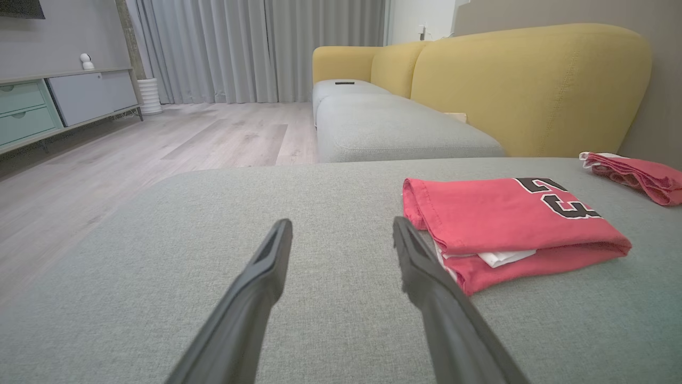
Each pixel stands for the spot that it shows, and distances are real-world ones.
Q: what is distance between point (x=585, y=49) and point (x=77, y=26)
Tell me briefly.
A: approx 354.8 cm
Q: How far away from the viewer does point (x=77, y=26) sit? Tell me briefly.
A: Maybe 215.2 cm.
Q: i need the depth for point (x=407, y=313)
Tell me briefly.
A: Somewhere near 22.3 cm.
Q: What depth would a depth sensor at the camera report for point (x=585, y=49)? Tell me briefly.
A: Estimated at 62.3 cm.
